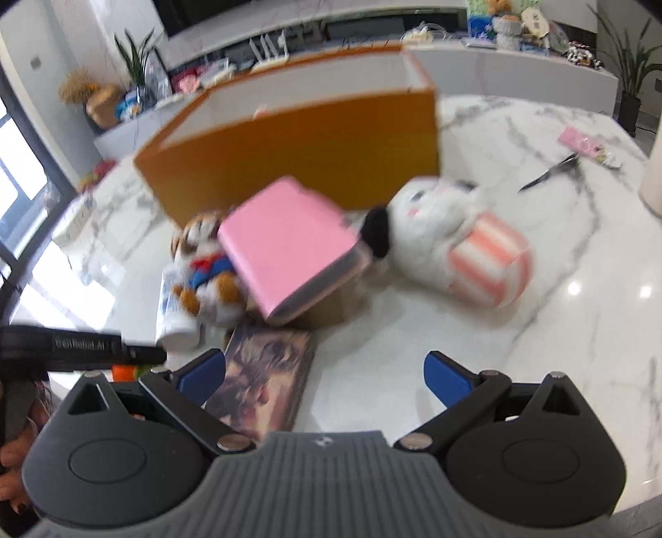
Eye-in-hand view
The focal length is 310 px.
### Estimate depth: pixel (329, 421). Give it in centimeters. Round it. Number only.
20

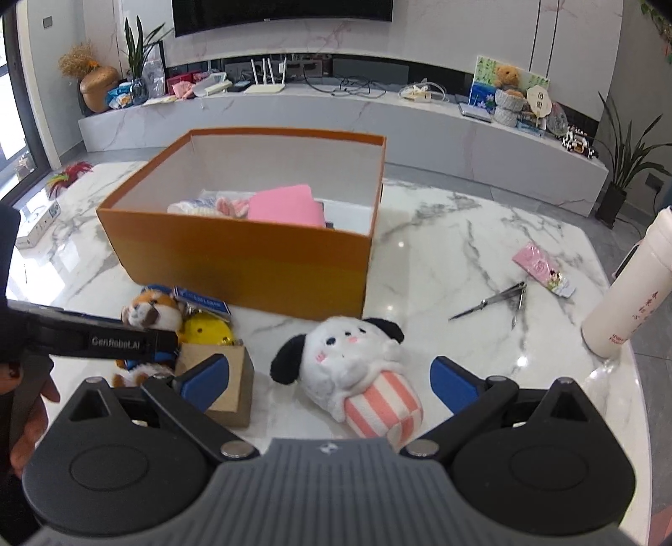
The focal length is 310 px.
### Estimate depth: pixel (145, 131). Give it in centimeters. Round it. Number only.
157

